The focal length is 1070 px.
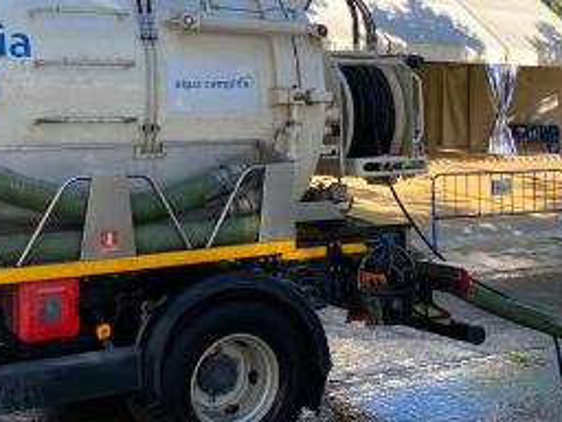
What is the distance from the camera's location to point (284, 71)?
6.01 meters

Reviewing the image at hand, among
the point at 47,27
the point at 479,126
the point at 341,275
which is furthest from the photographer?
the point at 479,126

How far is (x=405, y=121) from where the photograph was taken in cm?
666

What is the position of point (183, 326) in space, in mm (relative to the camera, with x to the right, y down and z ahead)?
(-480, 565, 5405)

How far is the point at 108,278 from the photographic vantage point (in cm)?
550

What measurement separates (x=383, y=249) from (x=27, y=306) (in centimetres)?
220

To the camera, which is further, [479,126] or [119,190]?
[479,126]

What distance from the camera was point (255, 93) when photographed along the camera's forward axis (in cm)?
593

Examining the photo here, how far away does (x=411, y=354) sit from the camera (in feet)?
26.3

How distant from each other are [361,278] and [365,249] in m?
0.17

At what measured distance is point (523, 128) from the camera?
3153 cm

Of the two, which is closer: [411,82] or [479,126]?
[411,82]

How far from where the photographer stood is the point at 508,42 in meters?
26.9

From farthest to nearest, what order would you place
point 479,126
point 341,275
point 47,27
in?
point 479,126
point 341,275
point 47,27

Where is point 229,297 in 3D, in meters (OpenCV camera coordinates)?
(-0.26, 0.44, 5.54)

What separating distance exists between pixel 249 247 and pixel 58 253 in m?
1.05

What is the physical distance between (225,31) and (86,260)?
1.45m

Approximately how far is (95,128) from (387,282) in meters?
2.02

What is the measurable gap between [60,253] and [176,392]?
888 millimetres

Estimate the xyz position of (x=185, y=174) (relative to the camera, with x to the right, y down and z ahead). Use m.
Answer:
(-0.51, -0.20, 5.77)

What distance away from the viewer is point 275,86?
5.99m

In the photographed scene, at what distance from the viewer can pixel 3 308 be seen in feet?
17.2

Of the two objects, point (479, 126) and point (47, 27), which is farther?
point (479, 126)
